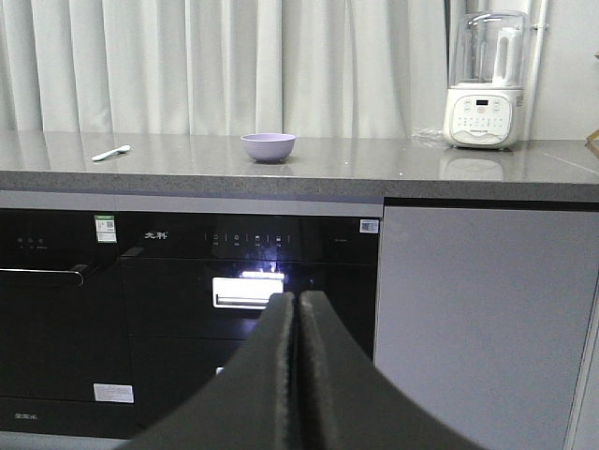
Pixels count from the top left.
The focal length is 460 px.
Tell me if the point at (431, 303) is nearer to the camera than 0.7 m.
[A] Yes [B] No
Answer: B
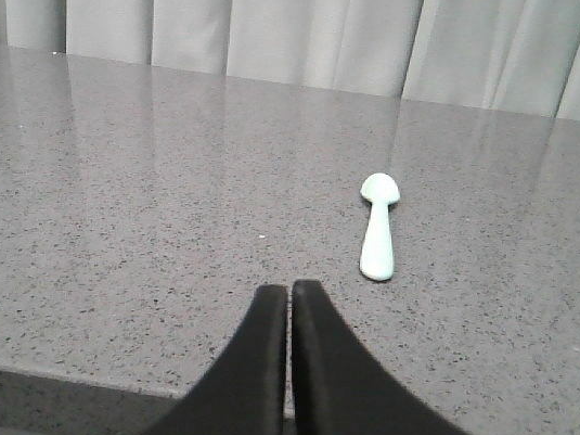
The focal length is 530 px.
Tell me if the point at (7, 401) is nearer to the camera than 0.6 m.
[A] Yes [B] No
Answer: A
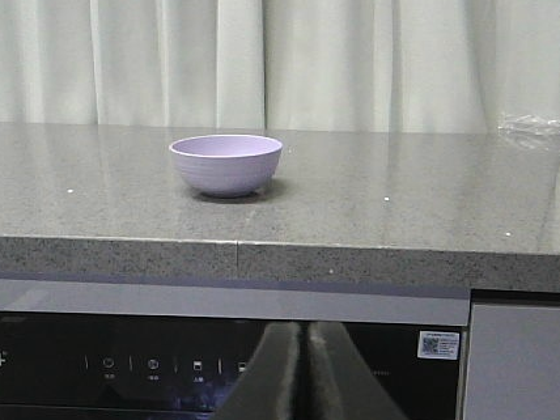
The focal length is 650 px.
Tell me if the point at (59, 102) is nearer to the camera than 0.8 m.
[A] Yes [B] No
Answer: B
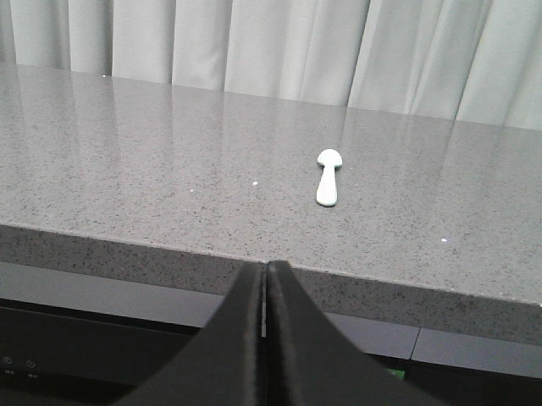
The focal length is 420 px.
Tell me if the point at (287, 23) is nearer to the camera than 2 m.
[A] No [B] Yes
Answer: B
